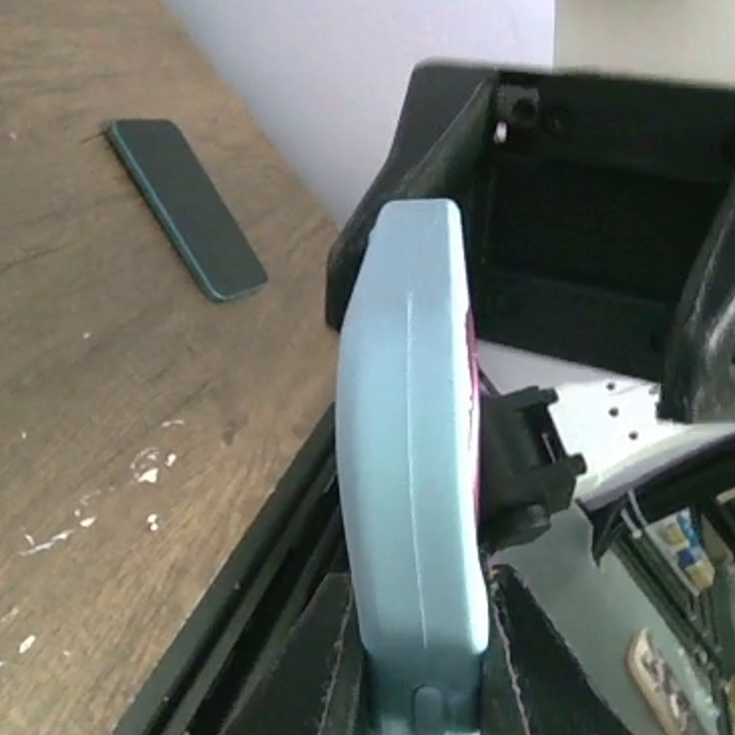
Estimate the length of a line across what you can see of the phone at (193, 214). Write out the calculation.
Actual size ≈ 15.0 cm
Edge pixels: (134, 119), (244, 296)
Size in pixels = √((244 - 134)² + (296 - 119)²) = 208 px
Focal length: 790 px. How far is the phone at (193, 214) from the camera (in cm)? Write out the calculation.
Depth = focal length × actual size / size in pixels = 790 × 15.0 / 208 = 57.0 cm
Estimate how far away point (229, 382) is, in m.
0.513
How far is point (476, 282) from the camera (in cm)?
19.6
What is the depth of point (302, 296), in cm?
63.9
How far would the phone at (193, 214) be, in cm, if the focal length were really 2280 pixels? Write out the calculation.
Depth = focal length × actual size / size in pixels = 2280 × 15.0 / 208 = 164.4 cm
